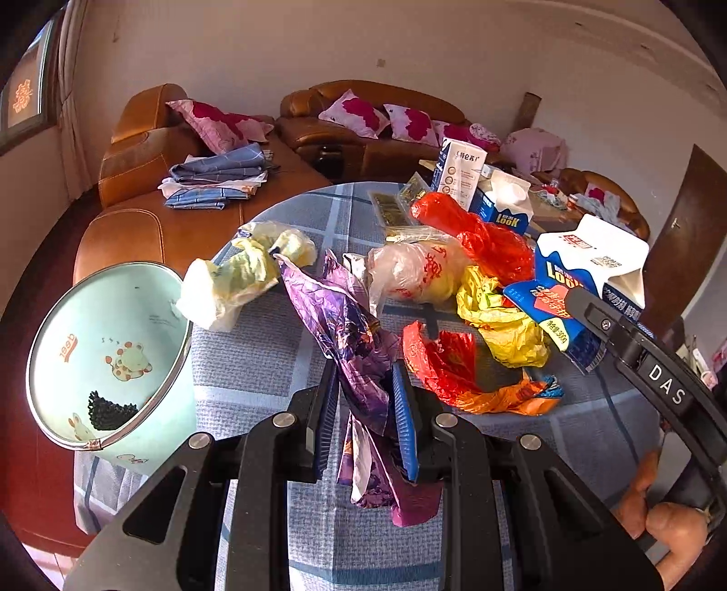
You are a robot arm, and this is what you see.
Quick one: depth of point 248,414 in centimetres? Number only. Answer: 14.7
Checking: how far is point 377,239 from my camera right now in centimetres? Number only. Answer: 33.0
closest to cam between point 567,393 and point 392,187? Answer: point 567,393
